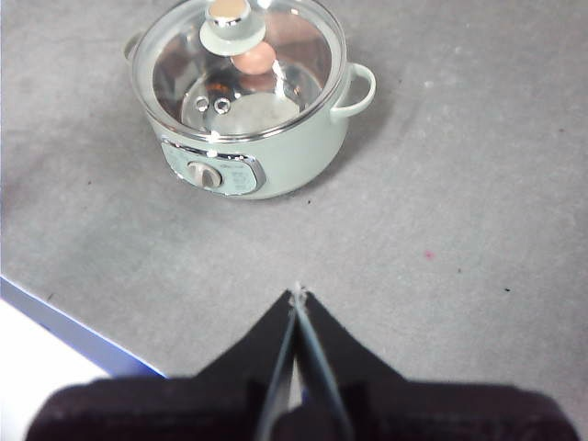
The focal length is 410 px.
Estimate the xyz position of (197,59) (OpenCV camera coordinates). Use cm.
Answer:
(-13.0, -19.9, 51.6)

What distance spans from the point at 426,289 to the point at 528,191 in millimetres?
182

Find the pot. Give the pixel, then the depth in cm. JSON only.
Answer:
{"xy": [248, 138], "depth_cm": 41.2}

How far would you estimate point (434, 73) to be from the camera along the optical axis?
1.969 feet

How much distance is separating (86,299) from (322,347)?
0.478 m

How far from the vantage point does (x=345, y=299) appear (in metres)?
0.467

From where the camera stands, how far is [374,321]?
454 millimetres

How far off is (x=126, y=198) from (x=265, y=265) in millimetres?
211

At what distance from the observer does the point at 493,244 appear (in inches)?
18.95

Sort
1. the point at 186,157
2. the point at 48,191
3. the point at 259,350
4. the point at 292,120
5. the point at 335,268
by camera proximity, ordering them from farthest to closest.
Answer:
the point at 48,191
the point at 335,268
the point at 186,157
the point at 292,120
the point at 259,350

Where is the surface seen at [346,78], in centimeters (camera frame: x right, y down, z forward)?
(4.9, -15.3, 45.0)

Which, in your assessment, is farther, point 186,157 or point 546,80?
point 546,80

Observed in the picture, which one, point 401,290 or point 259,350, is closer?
point 259,350

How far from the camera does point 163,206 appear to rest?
0.538 meters

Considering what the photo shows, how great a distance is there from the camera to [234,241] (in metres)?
0.509

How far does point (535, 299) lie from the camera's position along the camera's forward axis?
0.451m

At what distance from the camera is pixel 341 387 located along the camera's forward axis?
74mm

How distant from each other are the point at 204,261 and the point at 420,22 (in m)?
0.491
